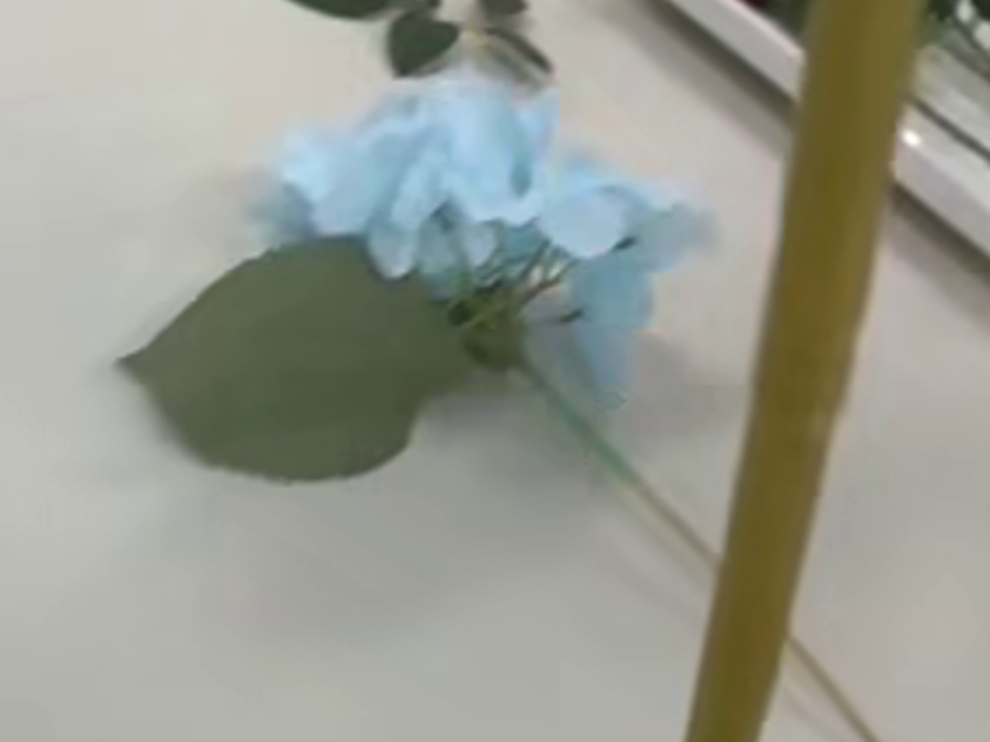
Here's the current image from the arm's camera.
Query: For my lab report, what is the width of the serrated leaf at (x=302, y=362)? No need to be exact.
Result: 8 cm
